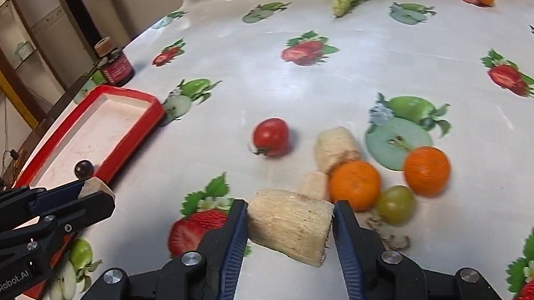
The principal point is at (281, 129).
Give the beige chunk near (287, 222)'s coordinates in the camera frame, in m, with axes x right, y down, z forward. (0.000, 0.034, 0.104)
